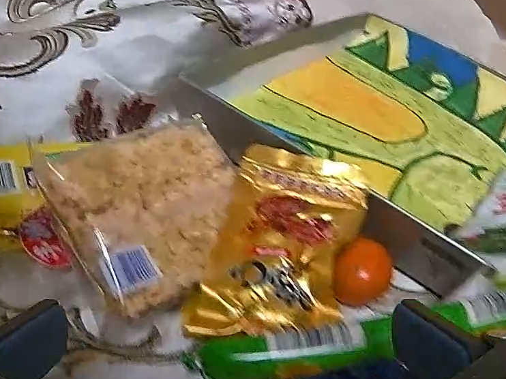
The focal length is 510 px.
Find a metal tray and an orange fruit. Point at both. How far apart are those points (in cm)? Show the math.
Metal tray: pixel (279, 53), depth ≈ 38.3 cm
Orange fruit: pixel (364, 271), depth ≈ 22.8 cm
Difference in the image plane ≈ 14.2 cm
Depth difference = 38.3 - 22.8 = 15.5 cm
Distance = √(difference in the image plane² + depth difference²) = √(14.2² + 15.5²) = 21.0 cm
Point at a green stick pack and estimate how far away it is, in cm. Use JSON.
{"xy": [292, 350], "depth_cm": 17.8}
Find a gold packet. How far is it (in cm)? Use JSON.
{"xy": [286, 244], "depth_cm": 21.7}
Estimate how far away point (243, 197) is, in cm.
23.5
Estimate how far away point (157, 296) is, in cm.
19.1
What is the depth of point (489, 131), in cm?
37.7
